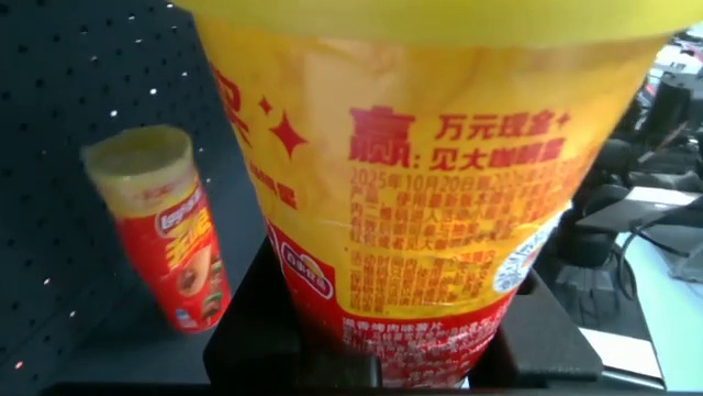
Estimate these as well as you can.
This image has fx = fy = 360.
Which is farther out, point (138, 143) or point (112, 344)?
point (112, 344)

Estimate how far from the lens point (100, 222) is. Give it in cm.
33.8 cm

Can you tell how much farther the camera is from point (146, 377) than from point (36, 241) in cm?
4.6 cm

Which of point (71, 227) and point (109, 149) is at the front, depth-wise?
point (109, 149)

